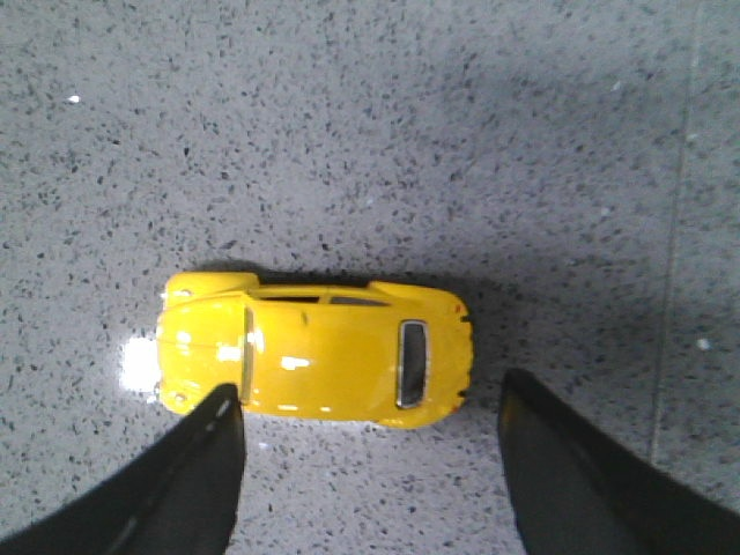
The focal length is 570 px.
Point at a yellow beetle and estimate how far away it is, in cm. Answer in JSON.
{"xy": [378, 352], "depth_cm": 16.8}
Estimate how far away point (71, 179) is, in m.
0.21
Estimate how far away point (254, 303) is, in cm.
16.9
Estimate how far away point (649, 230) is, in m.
0.20
